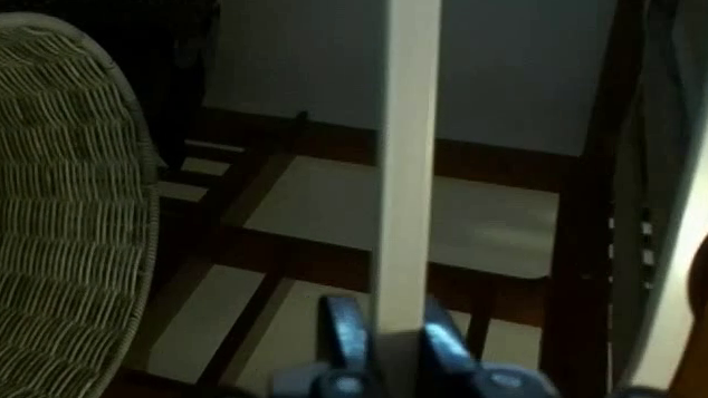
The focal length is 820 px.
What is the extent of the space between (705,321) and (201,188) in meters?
1.043

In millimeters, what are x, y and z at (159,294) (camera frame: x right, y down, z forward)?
(-259, 128, 1061)

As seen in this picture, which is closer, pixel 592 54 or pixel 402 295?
pixel 402 295

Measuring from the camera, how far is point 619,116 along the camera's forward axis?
55.22 inches

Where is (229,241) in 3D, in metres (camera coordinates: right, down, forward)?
(-0.190, 0.064, 1.230)

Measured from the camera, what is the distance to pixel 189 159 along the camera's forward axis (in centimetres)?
143.3

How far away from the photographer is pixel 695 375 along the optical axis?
388 millimetres

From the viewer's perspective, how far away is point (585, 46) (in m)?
1.406

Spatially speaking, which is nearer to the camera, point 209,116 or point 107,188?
point 107,188

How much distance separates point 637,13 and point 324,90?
0.519 m

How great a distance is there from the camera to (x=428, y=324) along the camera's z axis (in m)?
0.153

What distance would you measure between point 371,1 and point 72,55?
0.970 meters

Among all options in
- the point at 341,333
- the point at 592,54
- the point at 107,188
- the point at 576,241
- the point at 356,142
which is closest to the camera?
the point at 341,333

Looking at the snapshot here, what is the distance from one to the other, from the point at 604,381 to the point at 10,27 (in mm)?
763

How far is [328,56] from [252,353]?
63.3 centimetres

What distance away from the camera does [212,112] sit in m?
1.581

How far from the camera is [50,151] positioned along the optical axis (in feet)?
1.988

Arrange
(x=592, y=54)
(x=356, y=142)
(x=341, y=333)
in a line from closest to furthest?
1. (x=341, y=333)
2. (x=592, y=54)
3. (x=356, y=142)

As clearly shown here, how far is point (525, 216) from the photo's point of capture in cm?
147.7

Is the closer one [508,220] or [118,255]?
[118,255]

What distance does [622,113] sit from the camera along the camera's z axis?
4.577 feet

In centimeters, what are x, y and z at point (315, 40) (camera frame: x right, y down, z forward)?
(-7.3, -28.3, 149.6)

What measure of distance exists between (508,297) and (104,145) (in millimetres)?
725
